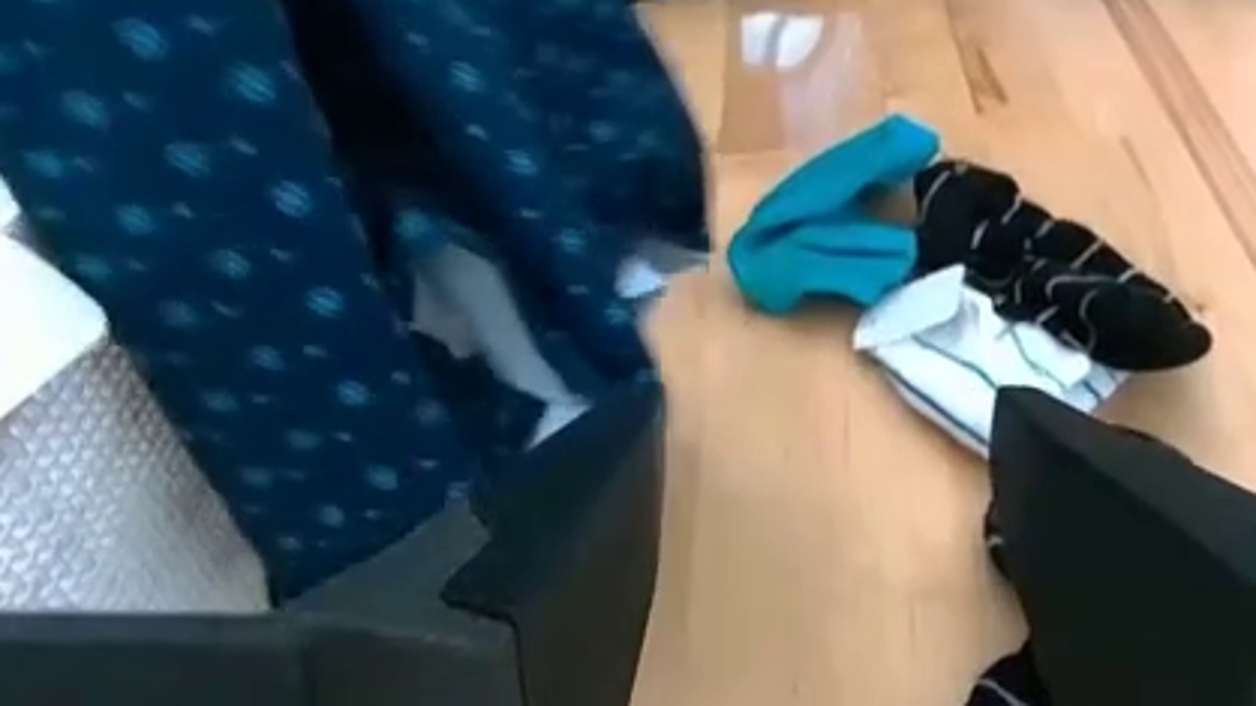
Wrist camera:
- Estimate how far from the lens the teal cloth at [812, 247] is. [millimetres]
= 466
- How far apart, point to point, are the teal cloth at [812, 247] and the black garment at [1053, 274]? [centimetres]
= 11.4
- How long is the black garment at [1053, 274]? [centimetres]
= 14.3
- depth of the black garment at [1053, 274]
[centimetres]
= 40.2
